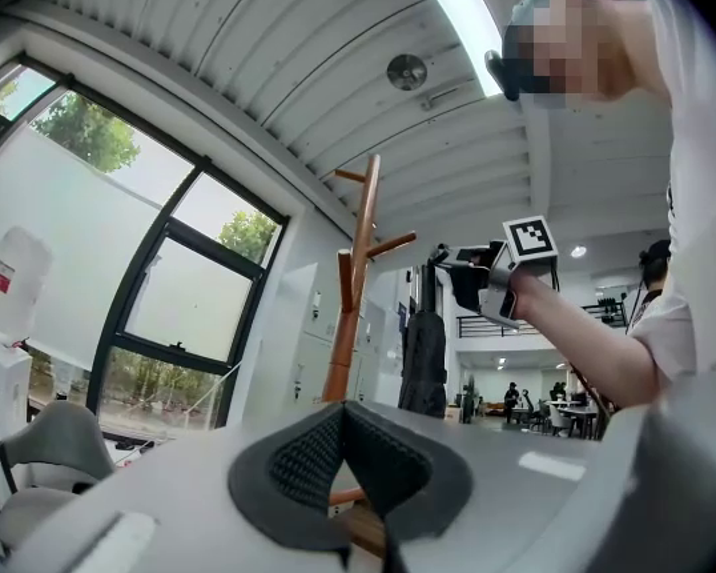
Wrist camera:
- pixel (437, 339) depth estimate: 9.8 in
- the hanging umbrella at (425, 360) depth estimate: 9.3 in
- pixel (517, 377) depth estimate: 210.7 in
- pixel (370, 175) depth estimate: 17.1 in
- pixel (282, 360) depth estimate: 41.1 in
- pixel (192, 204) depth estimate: 49.8 in
